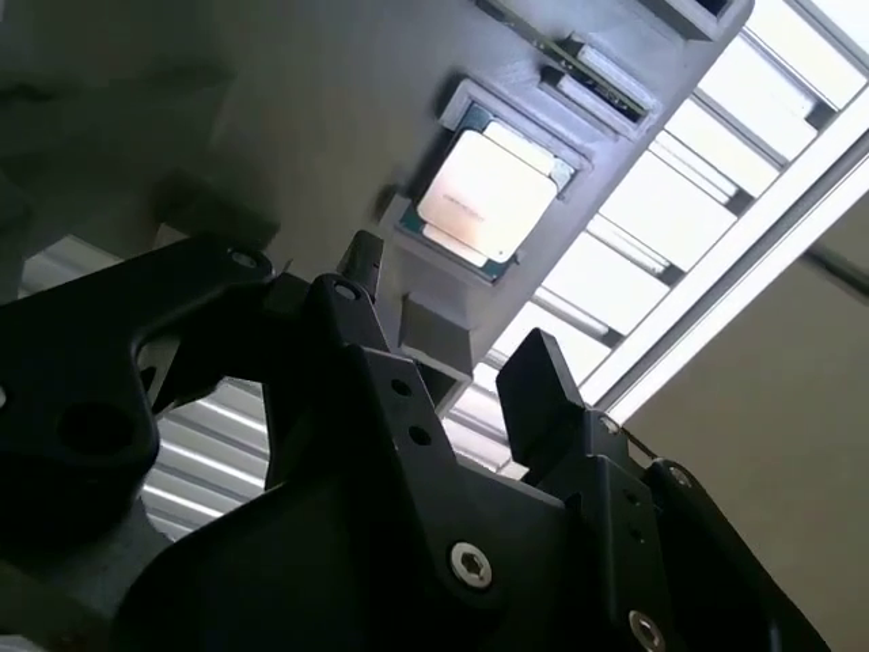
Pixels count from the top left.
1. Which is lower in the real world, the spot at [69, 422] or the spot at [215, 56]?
the spot at [215, 56]
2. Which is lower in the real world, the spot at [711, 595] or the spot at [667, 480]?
the spot at [667, 480]
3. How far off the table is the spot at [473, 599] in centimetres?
around 18 cm
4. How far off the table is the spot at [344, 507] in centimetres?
around 16 cm
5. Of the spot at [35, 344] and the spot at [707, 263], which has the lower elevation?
the spot at [707, 263]
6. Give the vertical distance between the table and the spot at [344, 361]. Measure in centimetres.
around 14 cm
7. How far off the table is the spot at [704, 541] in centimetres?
around 15 cm
